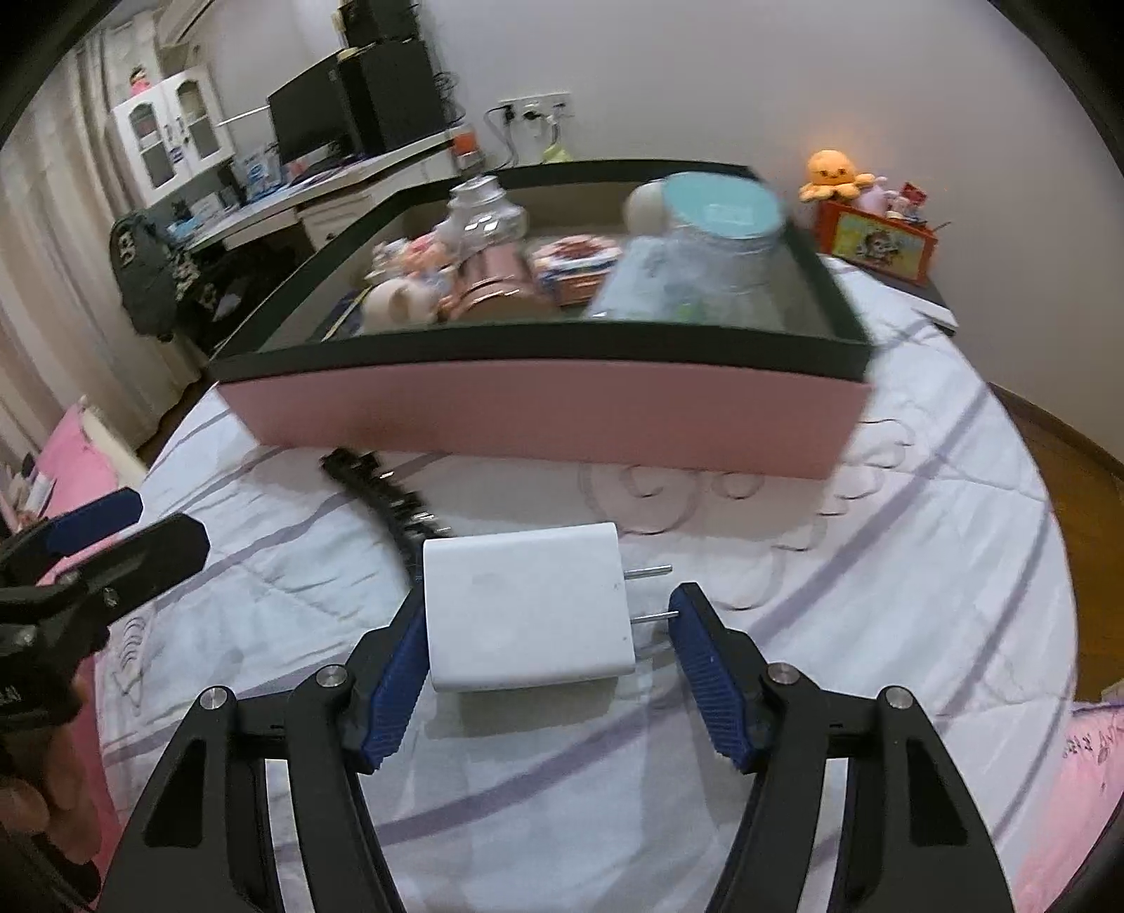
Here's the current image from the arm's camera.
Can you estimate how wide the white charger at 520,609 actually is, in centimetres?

4.8 cm

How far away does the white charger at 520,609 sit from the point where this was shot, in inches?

3.8 in

